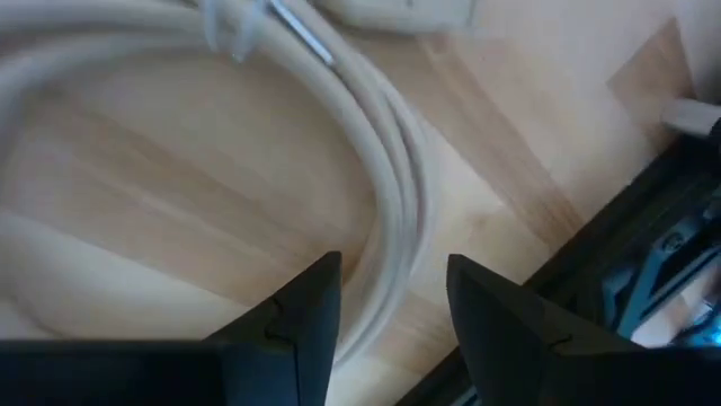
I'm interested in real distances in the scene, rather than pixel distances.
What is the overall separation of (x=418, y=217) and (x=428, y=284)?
4.4 cm

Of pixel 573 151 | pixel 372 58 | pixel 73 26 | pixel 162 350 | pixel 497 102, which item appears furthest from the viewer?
pixel 573 151

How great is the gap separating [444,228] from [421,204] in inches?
0.93

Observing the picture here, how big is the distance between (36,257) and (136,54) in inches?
2.77

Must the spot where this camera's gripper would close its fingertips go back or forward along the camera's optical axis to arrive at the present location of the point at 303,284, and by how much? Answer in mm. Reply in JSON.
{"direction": "back", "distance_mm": 28}

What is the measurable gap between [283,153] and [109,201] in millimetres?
52

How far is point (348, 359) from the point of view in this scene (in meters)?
0.159

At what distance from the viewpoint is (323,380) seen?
8.2 cm

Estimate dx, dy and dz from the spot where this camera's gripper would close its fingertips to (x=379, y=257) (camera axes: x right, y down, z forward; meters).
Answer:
(-0.004, 0.001, 0.025)

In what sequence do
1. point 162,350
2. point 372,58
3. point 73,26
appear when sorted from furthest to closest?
point 372,58 > point 73,26 > point 162,350

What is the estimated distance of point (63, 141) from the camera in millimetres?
93

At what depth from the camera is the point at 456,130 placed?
129 mm

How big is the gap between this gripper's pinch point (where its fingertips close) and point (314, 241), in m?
0.037

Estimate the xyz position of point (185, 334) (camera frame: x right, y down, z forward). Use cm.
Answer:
(-6.5, 4.8, 13.6)

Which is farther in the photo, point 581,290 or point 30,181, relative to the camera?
point 581,290

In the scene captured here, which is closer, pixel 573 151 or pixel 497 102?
pixel 497 102

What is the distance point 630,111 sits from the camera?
0.149m

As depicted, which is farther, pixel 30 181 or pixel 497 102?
pixel 497 102

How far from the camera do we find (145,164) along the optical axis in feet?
0.338

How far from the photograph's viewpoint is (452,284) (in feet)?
0.323

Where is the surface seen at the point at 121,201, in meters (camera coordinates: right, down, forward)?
(-0.070, -0.001, 0.106)

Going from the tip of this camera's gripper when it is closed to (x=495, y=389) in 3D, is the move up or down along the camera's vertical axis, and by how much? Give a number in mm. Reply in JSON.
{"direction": "down", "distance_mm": 20}

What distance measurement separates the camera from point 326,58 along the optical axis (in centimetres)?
9.5

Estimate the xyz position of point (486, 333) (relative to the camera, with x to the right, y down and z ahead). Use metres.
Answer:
(0.027, 0.028, 0.079)

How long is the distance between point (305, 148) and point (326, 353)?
6.0 centimetres

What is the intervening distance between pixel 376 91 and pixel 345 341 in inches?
3.77

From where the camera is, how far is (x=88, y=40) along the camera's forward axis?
3.20 inches
